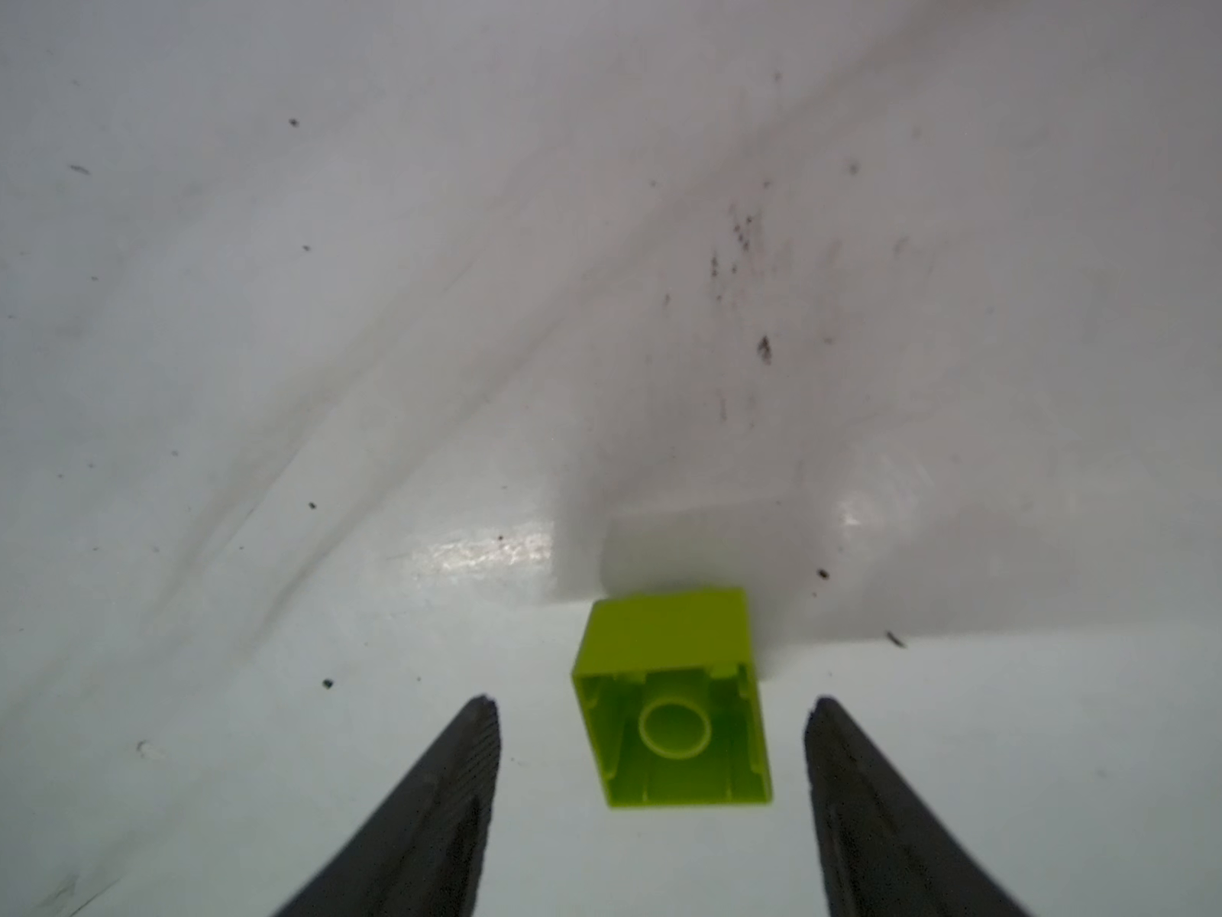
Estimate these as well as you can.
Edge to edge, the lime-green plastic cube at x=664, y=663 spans 3.2 cm.
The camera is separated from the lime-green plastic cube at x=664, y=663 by 9.0 cm.
